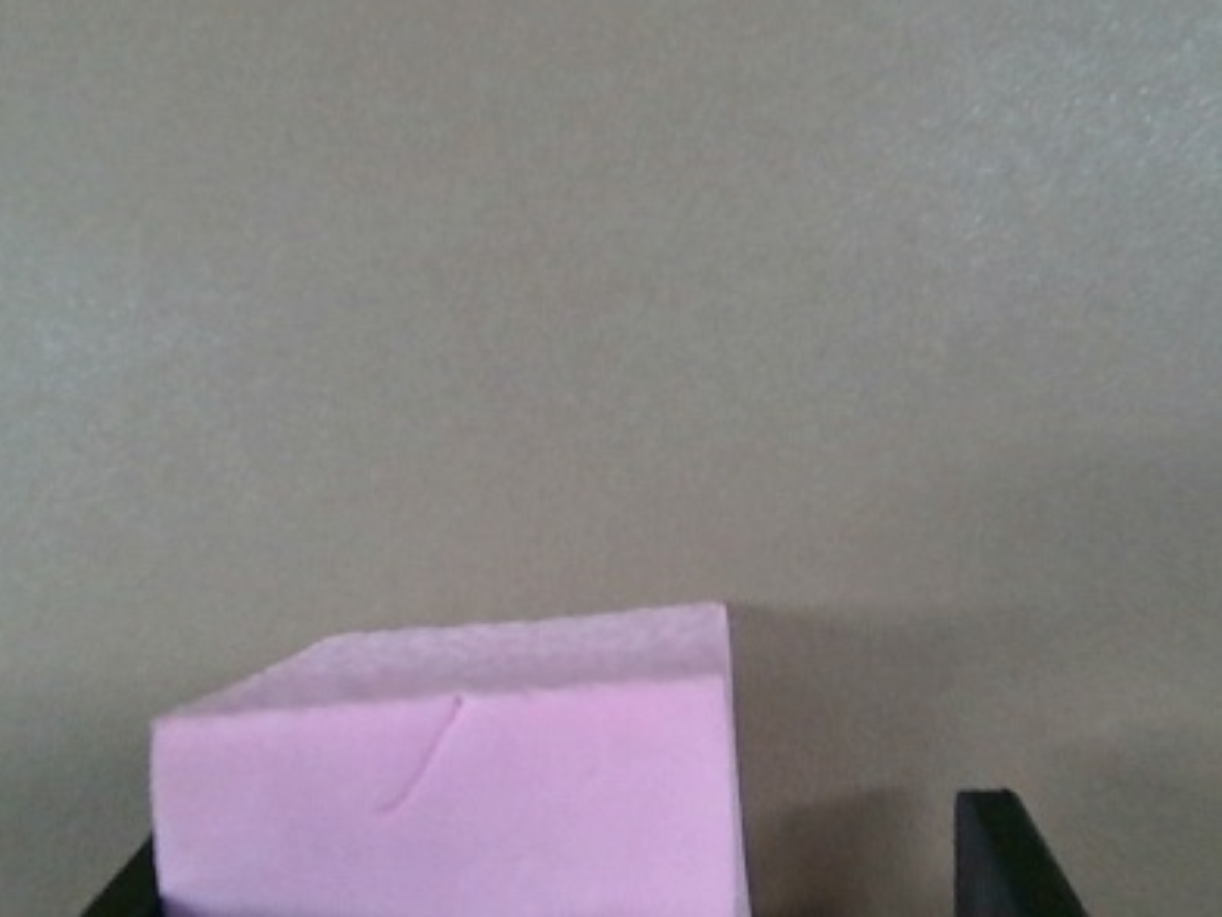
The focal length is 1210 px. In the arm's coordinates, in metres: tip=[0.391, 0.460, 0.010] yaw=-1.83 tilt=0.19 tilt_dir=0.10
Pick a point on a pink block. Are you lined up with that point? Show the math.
Pink block: at (450, 865)
Spot straight below the gripper: (604, 812)
Offset right in the image ≈ -0.010 m
Offset up in the image ≈ 0.009 m (measured parallel to the ground, though from here the point appears below the landing spot)
Image right, in the arm's axes = (cos(yaw), sin(yaw)) = (cos(-1.83), sin(-1.83)) = (-0.256, -0.967)
Image up, in the arm's axes = (-sin(yaw), cos(yaw)) = (0.967, -0.256)
Move = offset right * image right + offset up * image up = -0.010 * (-0.256, -0.967) + 0.009 * (0.967, -0.256) = (0.011, 0.007) m
Goal = tip + move = (0.391, 0.460) + (0.011, 0.007) = (0.402, 0.467) m
Length of the move = sqrt(0.011^2 + 0.007^2) = 0.013 m
Lined up (within 0.02 m)? 0.013 < 0.02, so yes
